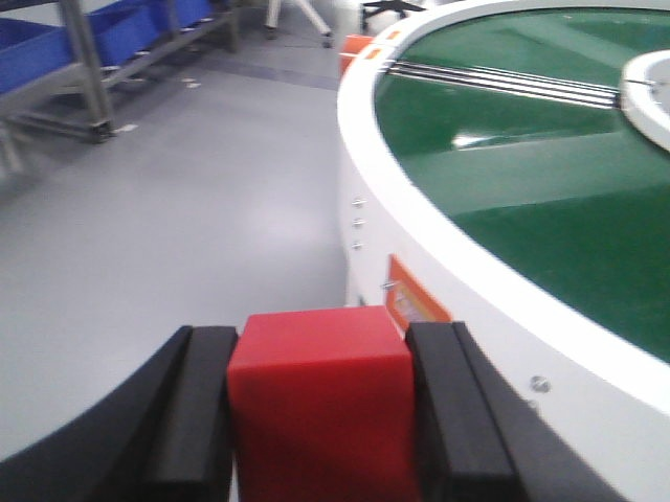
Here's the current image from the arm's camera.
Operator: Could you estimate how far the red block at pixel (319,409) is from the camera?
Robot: 10.0 centimeters
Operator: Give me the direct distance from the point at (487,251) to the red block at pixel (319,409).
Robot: 60.5 centimeters
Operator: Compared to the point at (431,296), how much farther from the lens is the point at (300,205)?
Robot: 149.3 centimeters
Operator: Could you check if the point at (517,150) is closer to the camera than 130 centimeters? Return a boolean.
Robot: true
